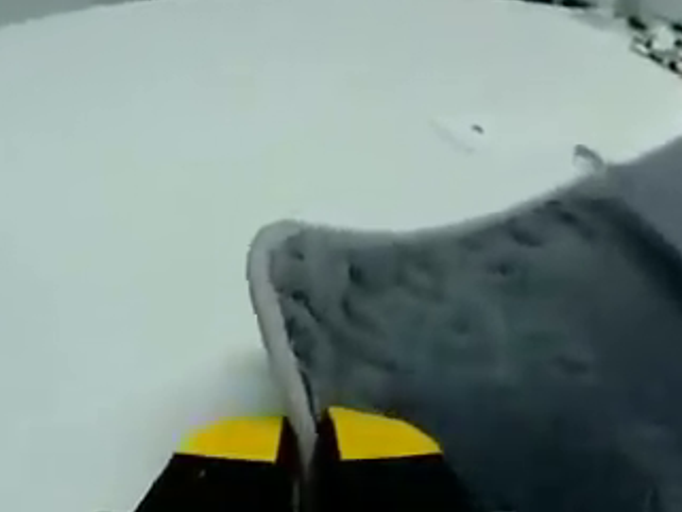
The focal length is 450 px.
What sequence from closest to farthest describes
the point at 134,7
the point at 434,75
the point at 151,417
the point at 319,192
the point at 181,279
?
the point at 151,417
the point at 181,279
the point at 319,192
the point at 434,75
the point at 134,7

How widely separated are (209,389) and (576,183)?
0.288m

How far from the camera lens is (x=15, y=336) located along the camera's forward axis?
0.156 m

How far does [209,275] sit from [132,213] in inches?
2.47

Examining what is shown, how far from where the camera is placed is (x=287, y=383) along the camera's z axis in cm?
11.0

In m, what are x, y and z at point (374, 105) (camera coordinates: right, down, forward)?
(0.029, -0.123, 0.359)

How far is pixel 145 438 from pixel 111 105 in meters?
0.273

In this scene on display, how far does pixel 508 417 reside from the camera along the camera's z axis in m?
0.162

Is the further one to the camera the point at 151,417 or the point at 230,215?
the point at 230,215

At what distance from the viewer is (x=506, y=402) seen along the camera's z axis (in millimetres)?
165

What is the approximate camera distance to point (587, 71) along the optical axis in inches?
23.41

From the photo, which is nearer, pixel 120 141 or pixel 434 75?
pixel 120 141

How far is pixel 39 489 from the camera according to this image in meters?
0.115

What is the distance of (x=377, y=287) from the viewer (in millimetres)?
200

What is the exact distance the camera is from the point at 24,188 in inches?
8.86

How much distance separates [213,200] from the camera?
9.47 inches

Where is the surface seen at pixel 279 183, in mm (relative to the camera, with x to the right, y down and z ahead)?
(-36, -42, 260)

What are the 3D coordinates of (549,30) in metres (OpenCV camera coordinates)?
(0.451, -0.458, 0.798)

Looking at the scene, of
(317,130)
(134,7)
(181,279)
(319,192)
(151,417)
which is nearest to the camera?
(151,417)

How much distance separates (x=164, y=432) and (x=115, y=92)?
0.299 meters

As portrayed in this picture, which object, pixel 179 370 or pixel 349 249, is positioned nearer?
pixel 179 370

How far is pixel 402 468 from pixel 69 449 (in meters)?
0.120

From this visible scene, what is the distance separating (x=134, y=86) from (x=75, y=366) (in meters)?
0.273
